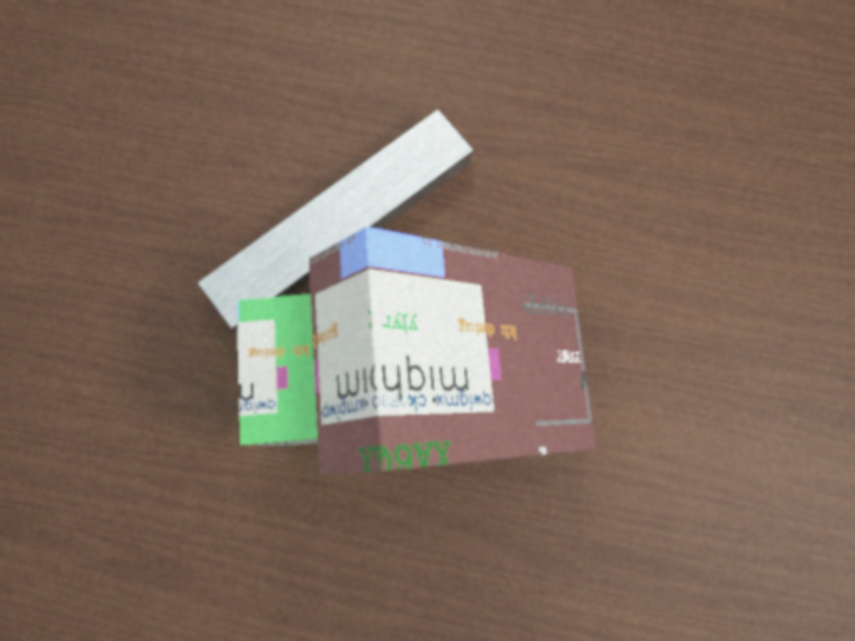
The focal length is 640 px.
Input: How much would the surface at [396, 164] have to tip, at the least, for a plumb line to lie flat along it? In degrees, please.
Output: 90°
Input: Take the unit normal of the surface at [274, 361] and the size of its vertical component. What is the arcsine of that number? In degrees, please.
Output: 90°
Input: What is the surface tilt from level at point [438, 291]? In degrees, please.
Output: 40°
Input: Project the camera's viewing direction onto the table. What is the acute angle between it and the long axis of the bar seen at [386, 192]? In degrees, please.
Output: 51°
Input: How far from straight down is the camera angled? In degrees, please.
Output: 12°
